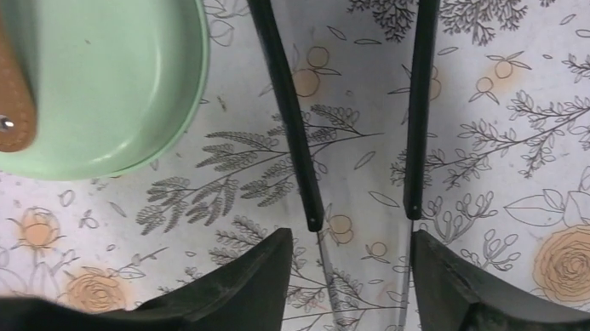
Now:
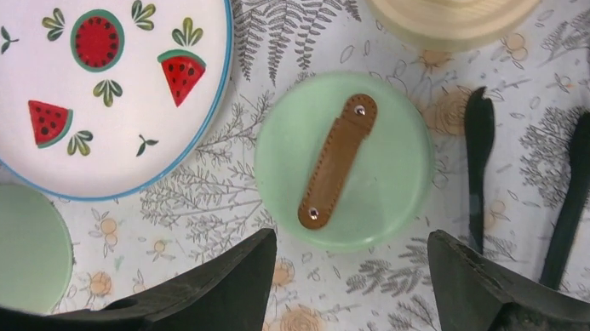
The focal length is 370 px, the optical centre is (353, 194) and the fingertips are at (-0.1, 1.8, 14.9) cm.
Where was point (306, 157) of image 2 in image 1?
out of view
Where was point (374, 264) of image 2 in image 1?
[165, 185]
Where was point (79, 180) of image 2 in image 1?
out of view
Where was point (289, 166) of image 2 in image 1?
out of view
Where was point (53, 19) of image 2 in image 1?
out of view
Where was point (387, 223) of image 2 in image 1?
[139, 107]
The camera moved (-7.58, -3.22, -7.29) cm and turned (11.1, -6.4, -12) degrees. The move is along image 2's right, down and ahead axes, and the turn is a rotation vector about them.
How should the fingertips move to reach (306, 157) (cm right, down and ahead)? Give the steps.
Match in image 1: out of view, so can't triangulate
Estimated depth ≈ 21.3 cm
Right of the camera = (x - centre x) * depth / focal length = (306 - 353) * 21.3 / 370 = -2.7 cm
Down from the camera = (y - centre y) * depth / focal length = (157 - 194) * 21.3 / 370 = -2.1 cm
Offset = (right, down, depth) - fingertips = (-2.7, -2.1, 21.3) - (-0.1, 1.8, 14.9) = (-2.6, -3.9, 6.4) cm
Between the fingers? no
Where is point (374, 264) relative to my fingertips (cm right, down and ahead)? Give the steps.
Match in image 1: (165, 185)
Lens distortion: small
Without the rotation = (165, 185) rotated by (-11.1, 6.4, 12) degrees = (212, 222)
Shift in x = 212 - 374 = -162 px
Pixels from centre = 212 - 353 = -141 px
Depth = (focal length * move right - pixels from centre * move ahead) / shift = (370 * (-7.58) - (-141) * (-7.29)) / (-162) = (-2804.6 - 1027.89) / (-162) = -3832.49 / (-162) = 23.7 cm
Right of the camera = (x - centre x) * depth / focal length = (374 - 353) * 23.7 / 370 = 1.3 cm
Down from the camera = (y - centre y) * depth / focal length = (264 - 194) * 23.7 / 370 = 4.5 cm
Offset = (right, down, depth) - fingertips = (1.3, 4.5, 23.7) - (-0.1, 1.8, 14.9) = (1.4, 2.7, 8.8) cm
Between the fingers? no
